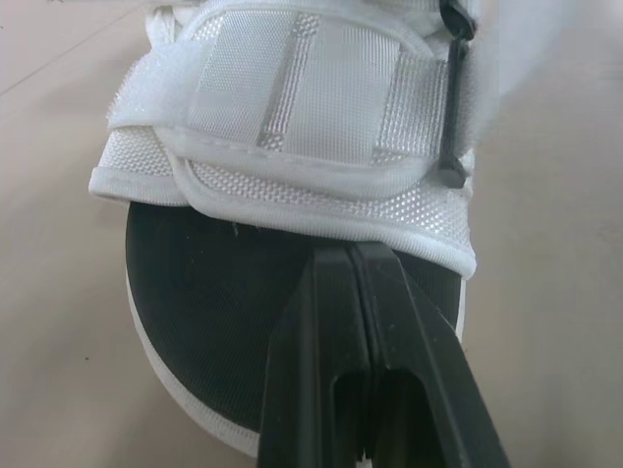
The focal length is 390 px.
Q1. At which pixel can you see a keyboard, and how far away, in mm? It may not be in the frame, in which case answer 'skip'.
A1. skip

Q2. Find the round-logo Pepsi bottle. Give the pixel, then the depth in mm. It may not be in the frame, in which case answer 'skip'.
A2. skip

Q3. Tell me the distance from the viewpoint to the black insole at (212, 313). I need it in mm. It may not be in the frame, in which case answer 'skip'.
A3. 94

